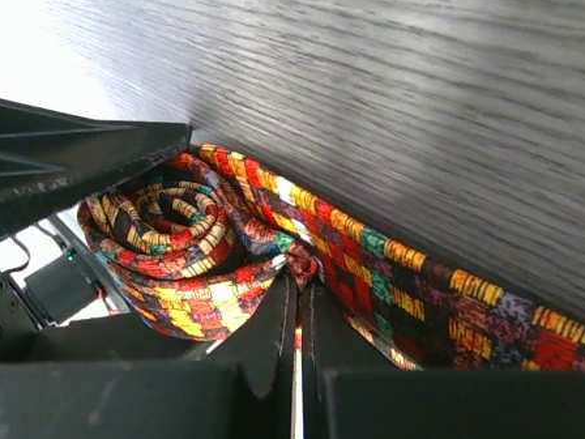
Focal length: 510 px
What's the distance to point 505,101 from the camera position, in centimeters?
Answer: about 7.1 cm
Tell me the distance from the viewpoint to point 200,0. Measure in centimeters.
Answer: about 11.7 cm
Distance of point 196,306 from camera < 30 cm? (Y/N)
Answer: Y
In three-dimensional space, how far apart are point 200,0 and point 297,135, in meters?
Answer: about 0.038 m
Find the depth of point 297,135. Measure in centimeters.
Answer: about 11.8 cm
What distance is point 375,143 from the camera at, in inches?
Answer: about 3.9 in
